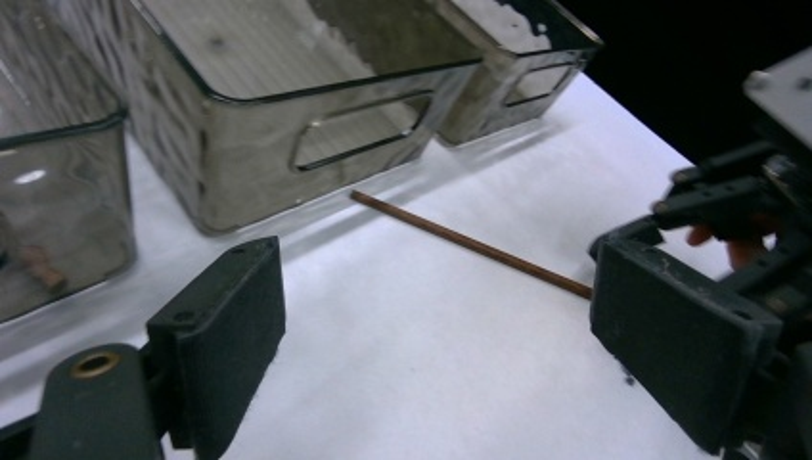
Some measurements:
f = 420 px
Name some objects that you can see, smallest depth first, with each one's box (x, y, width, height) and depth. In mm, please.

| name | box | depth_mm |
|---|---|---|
| transparent gray plastic bin | [0, 0, 134, 322] | 121 |
| transparent gray plastic bin | [50, 0, 429, 234] | 135 |
| brown wooden stick | [350, 190, 242, 109] | 257 |
| transparent gray plastic bin | [427, 0, 174, 144] | 323 |

